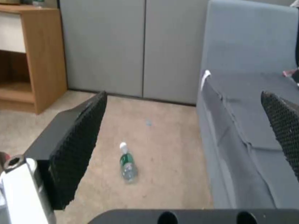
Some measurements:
For a 0.12 metres opening, is the green-labelled bottle at (127,163) narrow enough? Answer: Yes.
How big is the green-labelled bottle at (127,163) along its longest side? Answer: Roughly 0.178 metres.
How far is the green-labelled bottle at (127,163) from me, looking through this camera? Answer: Roughly 0.742 metres.
